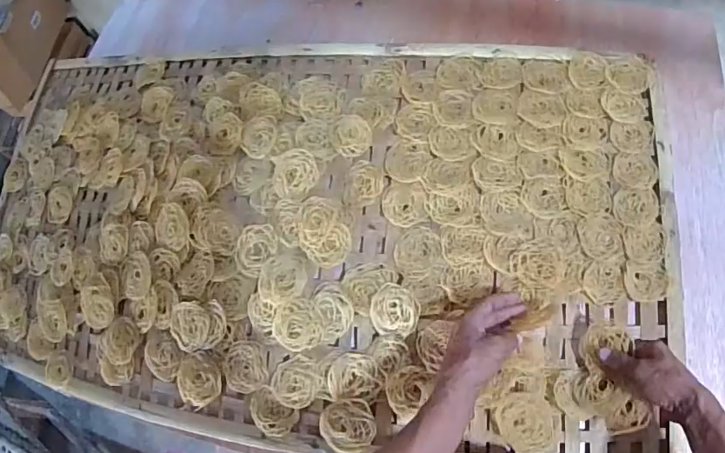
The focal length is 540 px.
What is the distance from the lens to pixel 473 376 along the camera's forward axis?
0.505 metres

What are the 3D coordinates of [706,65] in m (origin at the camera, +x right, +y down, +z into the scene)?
(0.521, -0.251, 0.671)

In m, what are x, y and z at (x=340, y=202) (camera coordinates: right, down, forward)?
(-0.030, -0.032, 0.728)

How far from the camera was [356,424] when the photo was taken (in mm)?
617

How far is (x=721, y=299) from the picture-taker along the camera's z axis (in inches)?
22.52

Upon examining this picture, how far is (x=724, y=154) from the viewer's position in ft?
2.066

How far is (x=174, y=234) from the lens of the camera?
74.5 cm

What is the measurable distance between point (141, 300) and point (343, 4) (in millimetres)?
568

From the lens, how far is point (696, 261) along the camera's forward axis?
596 millimetres

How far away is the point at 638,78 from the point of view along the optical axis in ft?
2.232

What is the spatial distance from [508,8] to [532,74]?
140mm

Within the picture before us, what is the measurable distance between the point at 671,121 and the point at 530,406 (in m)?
0.450

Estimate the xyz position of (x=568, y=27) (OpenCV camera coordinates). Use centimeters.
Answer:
(31.6, -31.8, 75.8)

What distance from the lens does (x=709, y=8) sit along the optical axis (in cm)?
76.2

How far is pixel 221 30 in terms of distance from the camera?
874 millimetres
